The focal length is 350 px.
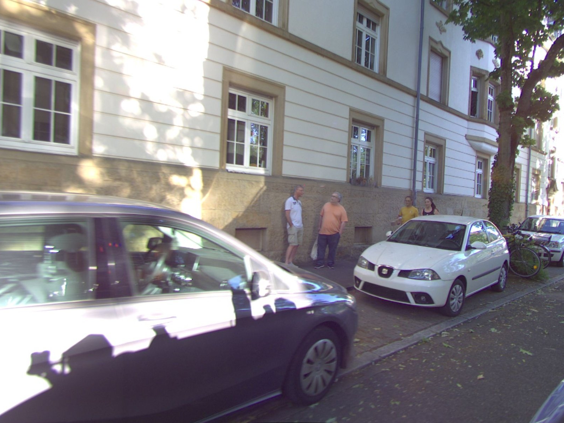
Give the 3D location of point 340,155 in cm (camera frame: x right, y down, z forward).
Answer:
(154, -140, 910)

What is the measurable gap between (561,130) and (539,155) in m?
4.85

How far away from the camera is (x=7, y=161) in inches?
191

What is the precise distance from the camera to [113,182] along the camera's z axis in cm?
568

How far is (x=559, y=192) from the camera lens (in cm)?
2280

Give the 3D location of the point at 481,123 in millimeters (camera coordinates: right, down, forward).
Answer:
(8130, -3460, 13947)

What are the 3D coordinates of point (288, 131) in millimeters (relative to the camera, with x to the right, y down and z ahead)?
(152, -1752, 7951)

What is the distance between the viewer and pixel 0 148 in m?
4.80

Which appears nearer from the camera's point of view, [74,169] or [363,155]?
[74,169]

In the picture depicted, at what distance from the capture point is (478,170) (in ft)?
47.5

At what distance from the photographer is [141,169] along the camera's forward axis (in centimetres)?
594

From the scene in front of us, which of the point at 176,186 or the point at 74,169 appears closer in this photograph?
the point at 74,169

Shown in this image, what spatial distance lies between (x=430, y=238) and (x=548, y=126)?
67.4 feet

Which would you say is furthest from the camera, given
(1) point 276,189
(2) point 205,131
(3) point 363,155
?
(3) point 363,155

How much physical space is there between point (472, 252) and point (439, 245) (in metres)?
0.54

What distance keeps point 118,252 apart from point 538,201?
24.0 meters

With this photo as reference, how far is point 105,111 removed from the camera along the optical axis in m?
5.64

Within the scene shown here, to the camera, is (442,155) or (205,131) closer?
(205,131)

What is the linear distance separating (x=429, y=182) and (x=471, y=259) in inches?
298

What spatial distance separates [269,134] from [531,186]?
1759 centimetres

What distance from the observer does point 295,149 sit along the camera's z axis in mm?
8125

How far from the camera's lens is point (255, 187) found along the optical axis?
741 centimetres

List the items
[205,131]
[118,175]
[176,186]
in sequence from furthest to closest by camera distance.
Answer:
1. [205,131]
2. [176,186]
3. [118,175]
